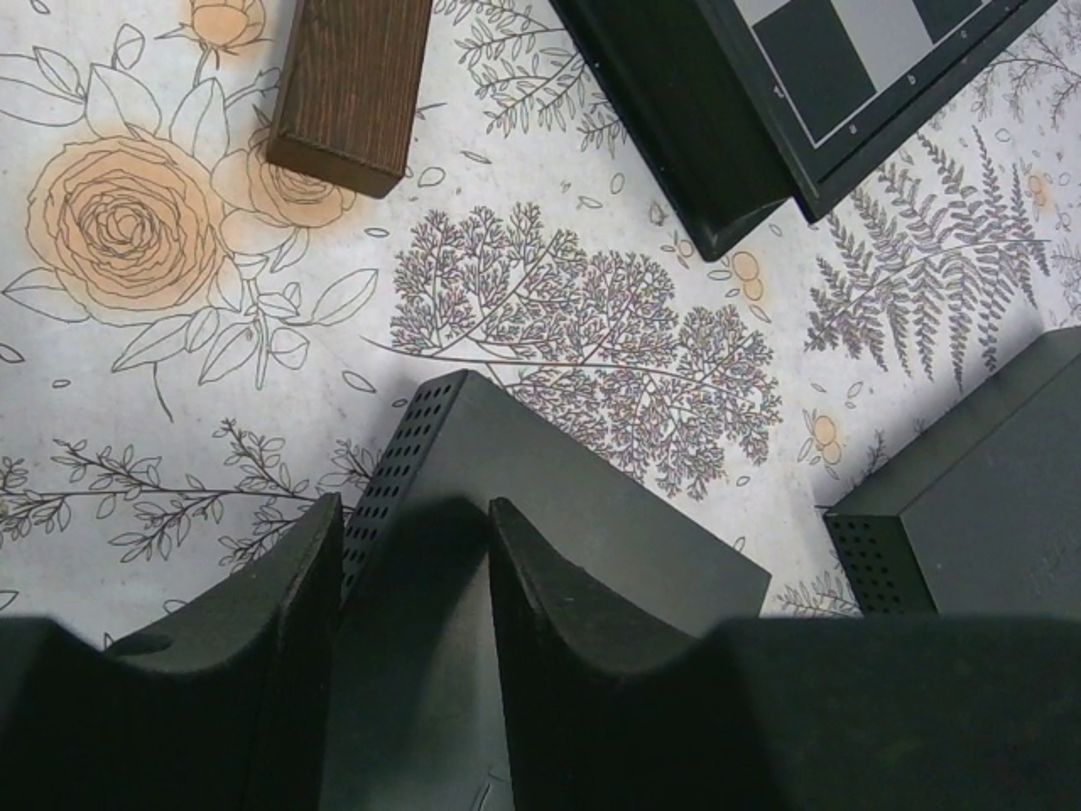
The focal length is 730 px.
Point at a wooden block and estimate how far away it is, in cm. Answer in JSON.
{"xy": [342, 127], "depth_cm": 15.9}
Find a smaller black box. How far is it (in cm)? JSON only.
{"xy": [994, 524], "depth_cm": 22.5}
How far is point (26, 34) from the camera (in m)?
0.148
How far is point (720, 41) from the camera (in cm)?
17.9
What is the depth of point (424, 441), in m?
0.153
